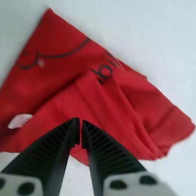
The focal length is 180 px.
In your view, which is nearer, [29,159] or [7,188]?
[7,188]

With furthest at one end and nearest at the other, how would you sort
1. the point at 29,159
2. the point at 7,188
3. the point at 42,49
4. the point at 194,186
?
the point at 194,186 > the point at 42,49 > the point at 29,159 > the point at 7,188

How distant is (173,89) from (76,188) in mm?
166

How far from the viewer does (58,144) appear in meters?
0.103

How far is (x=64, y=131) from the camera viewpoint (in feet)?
0.382

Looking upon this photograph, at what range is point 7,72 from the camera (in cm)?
19.3

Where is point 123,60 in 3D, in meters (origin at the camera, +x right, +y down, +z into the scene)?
(0.027, -0.040, 0.197)

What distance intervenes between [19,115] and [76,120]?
8.6 centimetres

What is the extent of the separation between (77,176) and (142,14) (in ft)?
0.648

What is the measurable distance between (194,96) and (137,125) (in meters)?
0.078

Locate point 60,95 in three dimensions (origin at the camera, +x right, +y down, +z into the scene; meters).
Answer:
(-0.037, -0.003, 0.179)

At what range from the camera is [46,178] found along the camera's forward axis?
0.255 ft

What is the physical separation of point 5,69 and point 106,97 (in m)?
0.111

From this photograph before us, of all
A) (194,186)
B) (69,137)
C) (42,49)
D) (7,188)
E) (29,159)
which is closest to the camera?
(7,188)

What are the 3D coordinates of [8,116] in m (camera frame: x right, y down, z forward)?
(-0.093, 0.019, 0.188)

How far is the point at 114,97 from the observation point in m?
0.180

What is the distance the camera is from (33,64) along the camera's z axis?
18.1cm

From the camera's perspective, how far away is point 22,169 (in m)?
0.081

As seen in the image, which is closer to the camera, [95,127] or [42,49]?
[95,127]

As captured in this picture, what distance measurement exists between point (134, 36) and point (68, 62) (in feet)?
0.244

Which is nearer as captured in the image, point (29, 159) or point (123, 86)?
point (29, 159)

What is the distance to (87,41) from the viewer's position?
174 millimetres

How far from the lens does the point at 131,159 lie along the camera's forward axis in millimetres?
93
